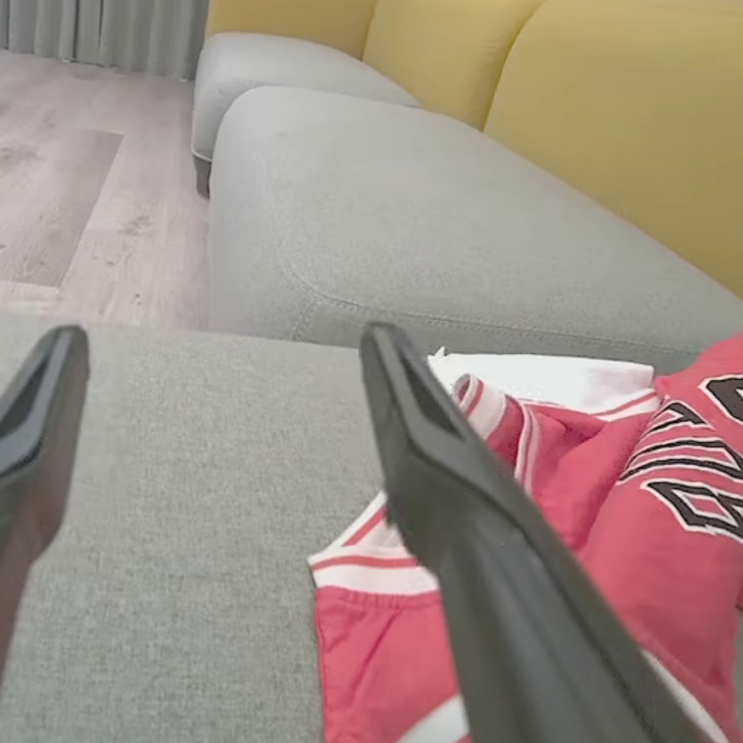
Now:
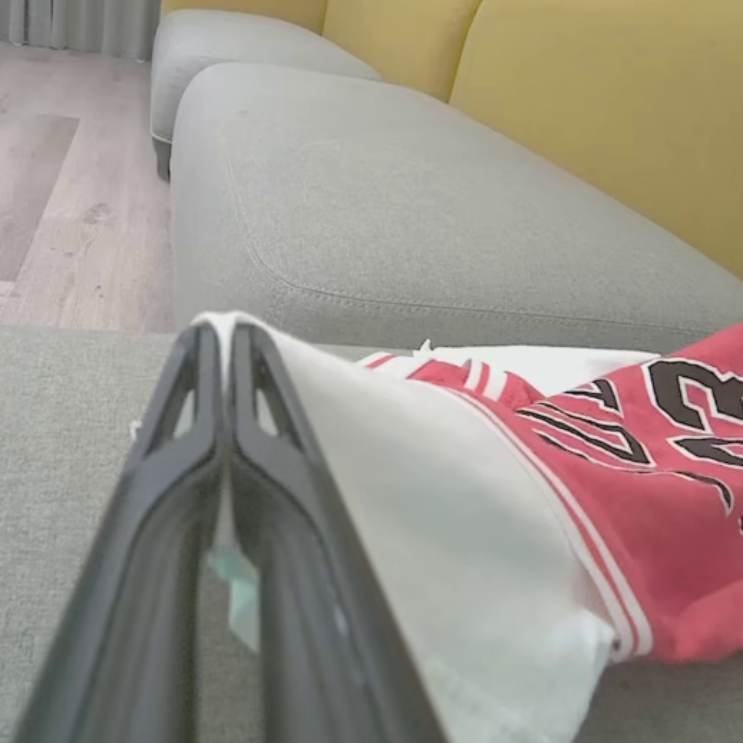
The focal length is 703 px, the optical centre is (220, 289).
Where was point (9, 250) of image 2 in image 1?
[54, 257]
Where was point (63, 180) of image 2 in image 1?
[107, 192]
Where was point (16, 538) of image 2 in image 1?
[83, 481]
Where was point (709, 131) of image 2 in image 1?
[732, 166]
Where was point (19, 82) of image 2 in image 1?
[66, 97]
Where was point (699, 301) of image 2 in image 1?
[710, 328]
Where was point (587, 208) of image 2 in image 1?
[609, 236]
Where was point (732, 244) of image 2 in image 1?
out of view
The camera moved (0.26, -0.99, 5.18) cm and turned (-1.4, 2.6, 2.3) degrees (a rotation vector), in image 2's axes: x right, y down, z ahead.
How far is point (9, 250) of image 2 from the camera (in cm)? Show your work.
In image 1: (54, 257)
Lens distortion: small
Corrected for the turn = (54, 257) rotated by (1.4, -2.6, -2.3) degrees = (18, 247)
Disparity in x = 18 − 9 = 9 px, too small to triangulate
Estimated depth ≈ 131.0 cm
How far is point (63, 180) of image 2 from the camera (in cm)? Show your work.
In image 1: (107, 192)
Lens distortion: small
Corrected for the turn = (107, 192) rotated by (1.4, -2.6, -2.3) degrees = (69, 179)
Disparity in x = 69 − 63 = 6 px, too small to triangulate
Estimated depth ≈ 169.7 cm
